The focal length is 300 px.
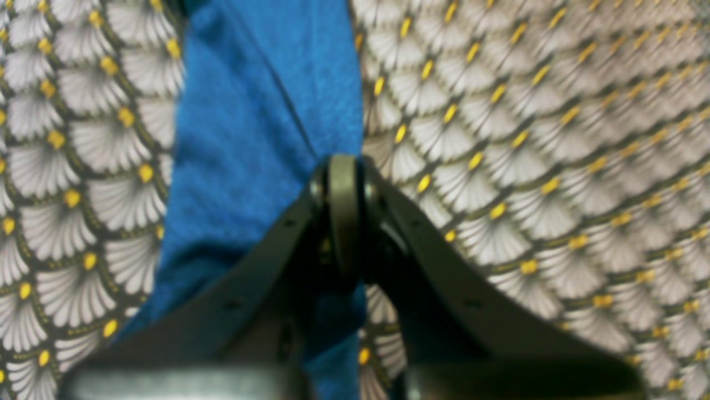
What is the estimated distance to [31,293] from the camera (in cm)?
11.5

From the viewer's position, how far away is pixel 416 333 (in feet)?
0.24

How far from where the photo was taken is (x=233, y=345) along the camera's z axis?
4.9 centimetres

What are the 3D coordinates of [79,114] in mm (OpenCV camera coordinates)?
(-122, -38, 132)

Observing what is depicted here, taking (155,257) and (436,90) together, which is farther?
(436,90)

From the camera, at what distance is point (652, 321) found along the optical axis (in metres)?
0.14

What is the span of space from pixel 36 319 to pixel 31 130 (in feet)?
0.26

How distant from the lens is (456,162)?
147mm

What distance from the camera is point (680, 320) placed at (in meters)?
0.14

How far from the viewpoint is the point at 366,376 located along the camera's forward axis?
0.12m

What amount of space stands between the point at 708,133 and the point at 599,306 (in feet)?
0.42

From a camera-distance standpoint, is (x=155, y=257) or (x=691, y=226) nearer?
(x=155, y=257)

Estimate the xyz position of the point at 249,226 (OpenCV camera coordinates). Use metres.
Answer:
(-0.042, 0.010, 0.120)

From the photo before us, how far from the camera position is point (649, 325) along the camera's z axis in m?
0.14

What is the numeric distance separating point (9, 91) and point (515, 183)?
234 millimetres

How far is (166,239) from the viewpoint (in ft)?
0.39

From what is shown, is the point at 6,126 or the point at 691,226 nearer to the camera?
the point at 6,126

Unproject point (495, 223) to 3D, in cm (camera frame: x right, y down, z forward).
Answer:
(6.5, 1.1, 14.1)

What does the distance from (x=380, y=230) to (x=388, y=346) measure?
0.193ft

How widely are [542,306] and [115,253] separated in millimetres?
181

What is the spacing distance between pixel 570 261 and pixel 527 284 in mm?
25
